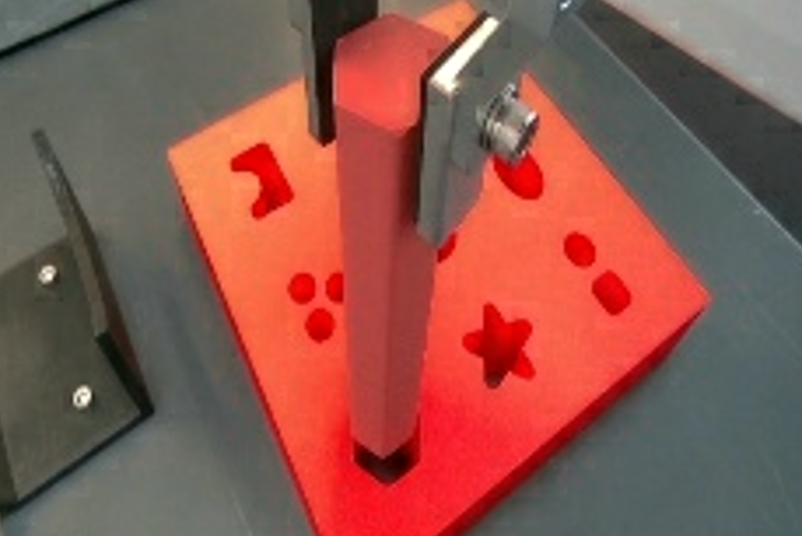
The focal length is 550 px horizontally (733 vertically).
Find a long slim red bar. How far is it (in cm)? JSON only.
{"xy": [386, 268], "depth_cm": 15.6}
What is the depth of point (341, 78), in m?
0.13
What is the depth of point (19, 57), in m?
0.44
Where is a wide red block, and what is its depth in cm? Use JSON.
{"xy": [555, 292], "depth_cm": 29.4}
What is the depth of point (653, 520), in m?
0.29
